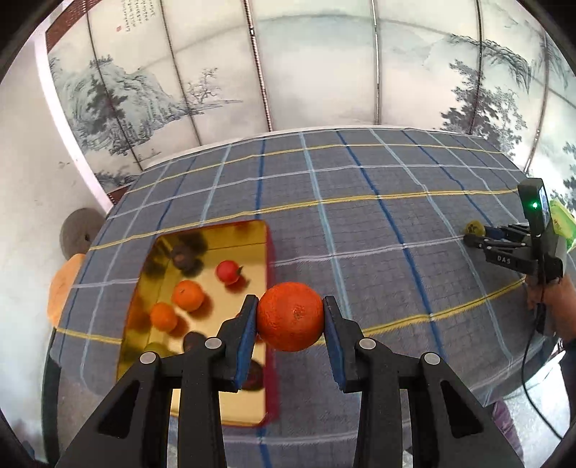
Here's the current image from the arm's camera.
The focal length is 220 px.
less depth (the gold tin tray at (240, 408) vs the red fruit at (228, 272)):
gold tin tray
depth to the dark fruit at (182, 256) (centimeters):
29.2
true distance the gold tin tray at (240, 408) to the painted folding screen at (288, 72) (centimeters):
101.7
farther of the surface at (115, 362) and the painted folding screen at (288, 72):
painted folding screen at (288, 72)
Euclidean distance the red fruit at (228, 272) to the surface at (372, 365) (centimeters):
22.8
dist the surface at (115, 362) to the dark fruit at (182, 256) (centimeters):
19.8
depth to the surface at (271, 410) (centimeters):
15.8
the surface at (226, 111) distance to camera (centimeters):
91.2
